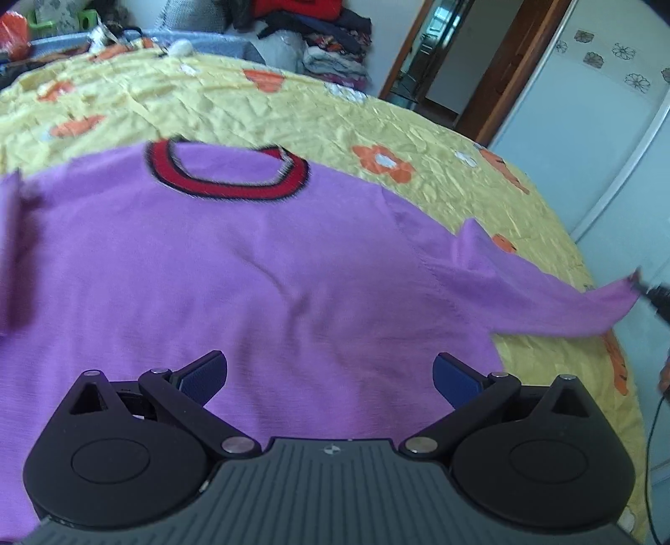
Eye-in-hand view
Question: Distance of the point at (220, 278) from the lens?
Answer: About 214 mm from the camera.

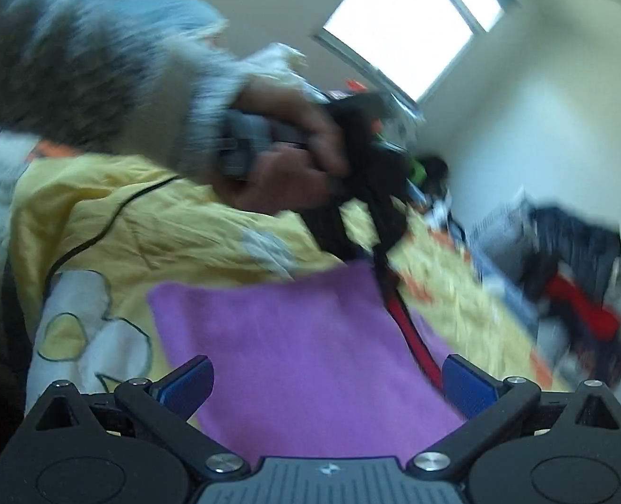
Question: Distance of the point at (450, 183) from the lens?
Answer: About 2875 mm from the camera.

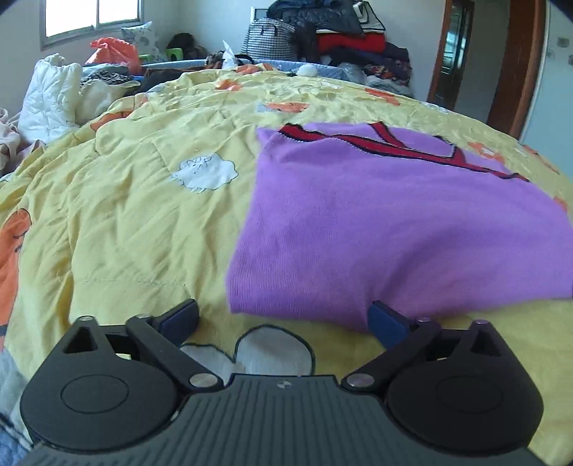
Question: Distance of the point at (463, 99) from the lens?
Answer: About 2870 mm from the camera.

